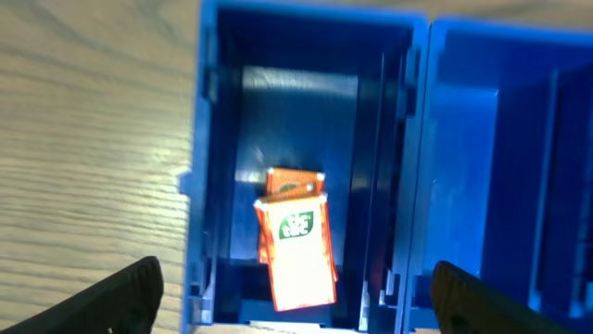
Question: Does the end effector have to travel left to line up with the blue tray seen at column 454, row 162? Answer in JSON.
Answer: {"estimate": false}

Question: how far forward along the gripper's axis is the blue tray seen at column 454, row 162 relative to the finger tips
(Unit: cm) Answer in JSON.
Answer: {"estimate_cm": 13.2}

